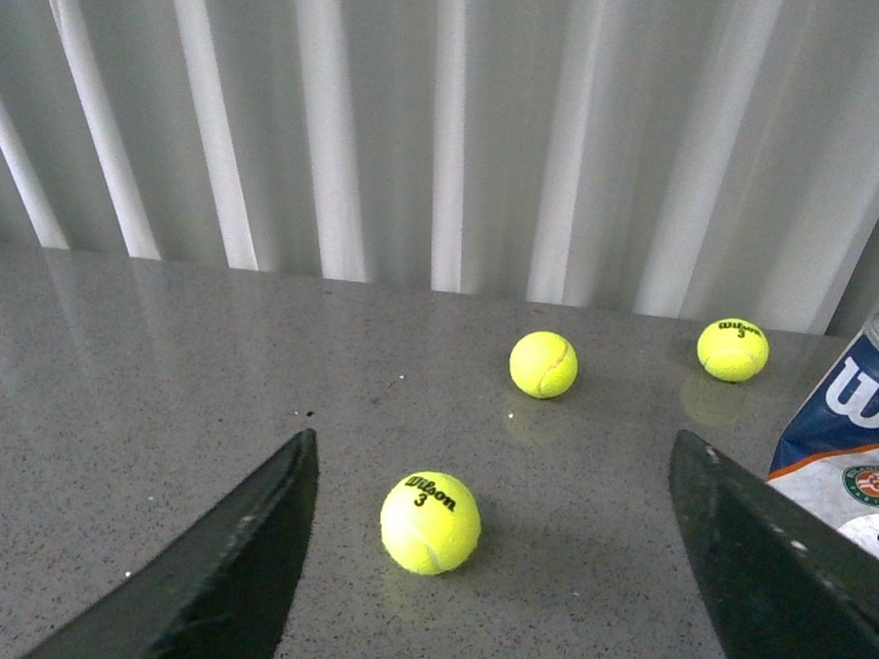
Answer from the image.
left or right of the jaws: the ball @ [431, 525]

left

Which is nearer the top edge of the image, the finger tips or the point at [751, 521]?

the finger tips

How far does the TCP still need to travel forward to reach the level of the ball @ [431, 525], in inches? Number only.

6.5

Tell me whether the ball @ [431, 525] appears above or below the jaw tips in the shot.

below

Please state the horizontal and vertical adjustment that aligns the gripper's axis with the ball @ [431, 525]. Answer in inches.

left 0.5; down 8.2

